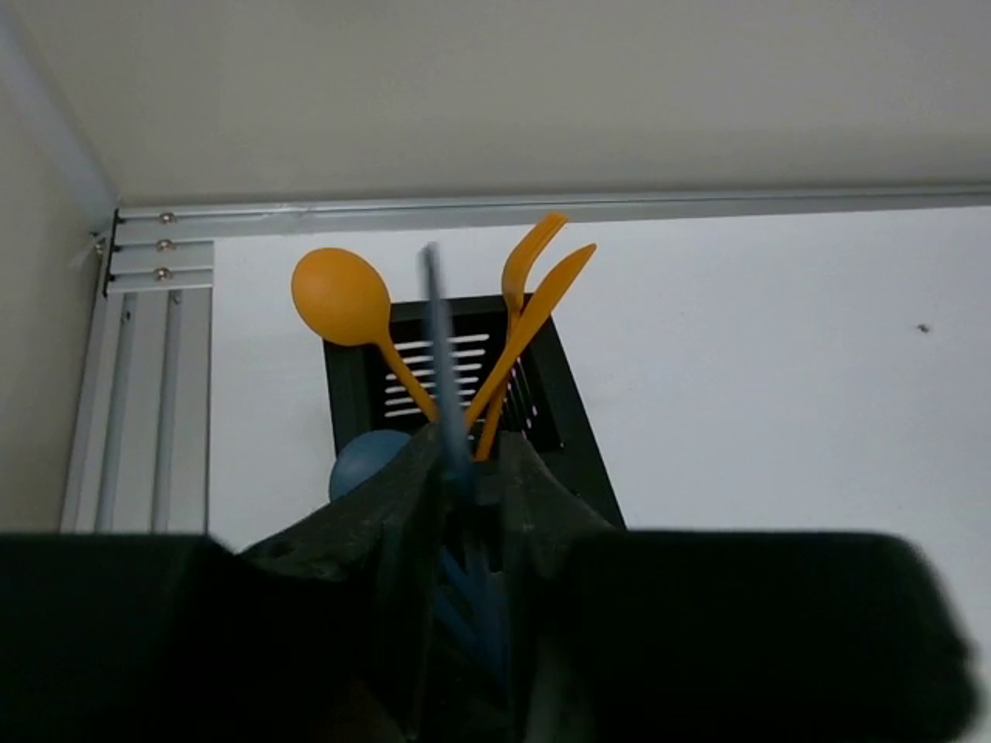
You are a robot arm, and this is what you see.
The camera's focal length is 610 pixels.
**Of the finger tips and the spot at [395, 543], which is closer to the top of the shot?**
the finger tips

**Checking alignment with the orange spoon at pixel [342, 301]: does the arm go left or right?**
left

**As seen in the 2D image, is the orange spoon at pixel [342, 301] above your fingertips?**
yes

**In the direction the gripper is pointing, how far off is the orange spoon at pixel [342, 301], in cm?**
10.2

